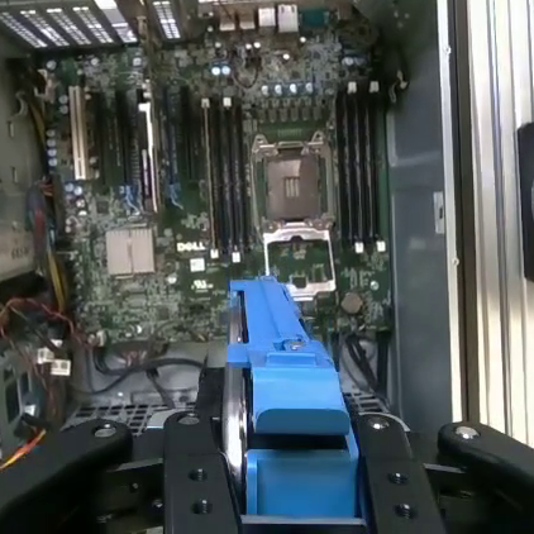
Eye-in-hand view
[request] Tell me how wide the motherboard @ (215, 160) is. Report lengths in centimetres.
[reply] approximately 31 cm
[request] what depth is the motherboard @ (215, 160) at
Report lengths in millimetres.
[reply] approximately 470 mm
